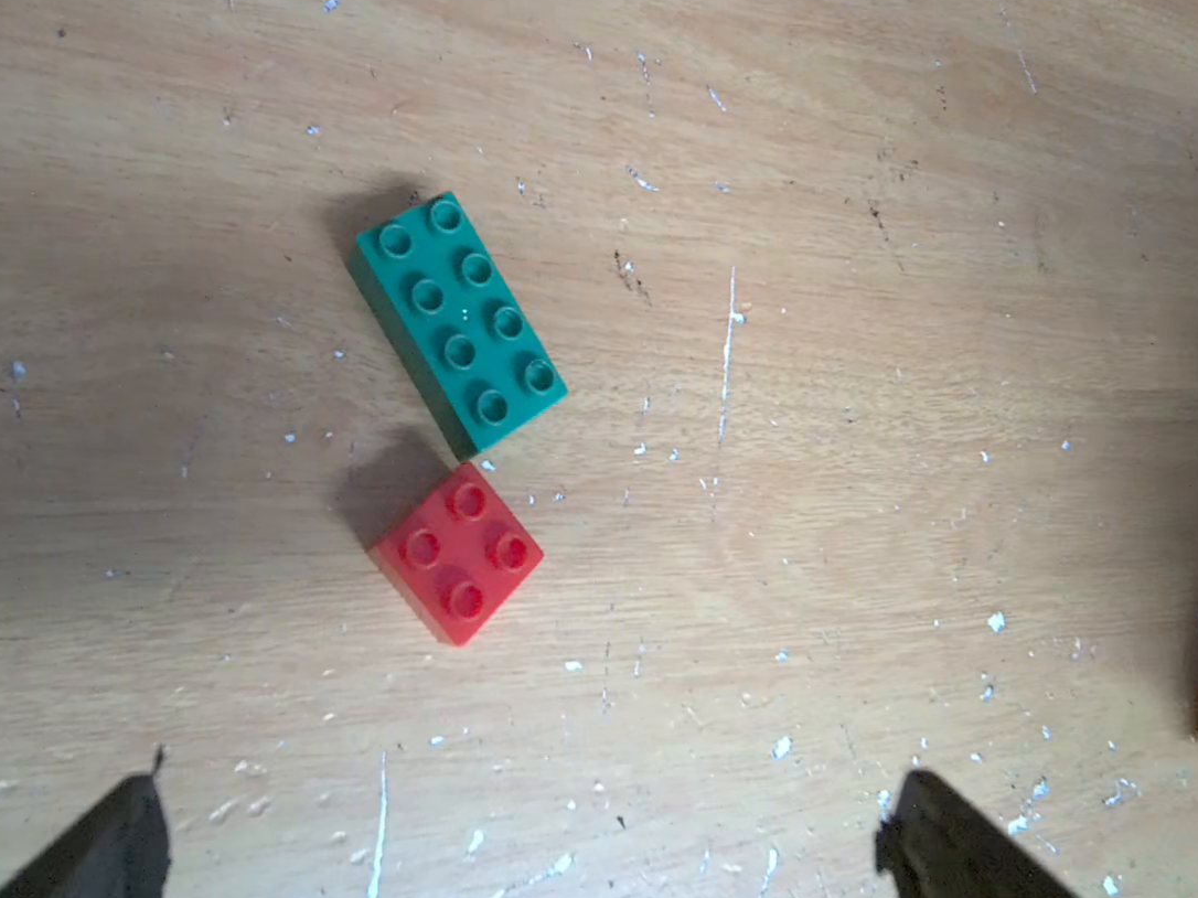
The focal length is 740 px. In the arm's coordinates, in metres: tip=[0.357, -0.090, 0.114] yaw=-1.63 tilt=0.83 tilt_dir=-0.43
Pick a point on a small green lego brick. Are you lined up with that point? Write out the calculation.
Small green lego brick: pixel (425, 273)
Going straight down, the gripper lands at: (354, 715)
Offset right in the picture ≈ 0.010 m
Offset up in the picture ≈ 0.108 m
Picture right, in the arm's axes = (cos(yaw), sin(yaw)) = (cos(-1.63), sin(-1.63)) = (-0.059, -0.998)
Picture up, in the arm's axes = (-sin(yaw), cos(yaw)) = (0.998, -0.059)
Move = offset right × picture right + offset up × picture up = 0.010 × (-0.059, -0.998) + 0.108 × (0.998, -0.059) = (0.107, -0.016) m
Target = tip + move = (0.357, -0.090) + (0.107, -0.016) = (0.464, -0.106) m
Distance to move = √(0.107² + (-0.016)²) = 0.108 m
Lined up (within 0.02 m)? 0.108 ≥ 0.02, so no
